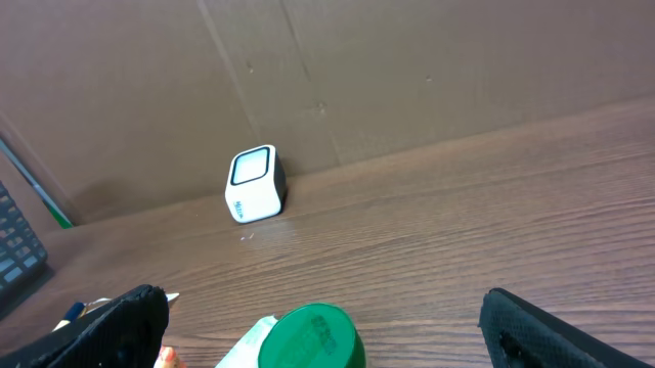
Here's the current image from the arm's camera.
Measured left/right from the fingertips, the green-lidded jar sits 0.8 cm to the left.
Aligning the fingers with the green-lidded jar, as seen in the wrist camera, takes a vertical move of 10.6 cm down.
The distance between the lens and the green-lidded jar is 20.8 cm.
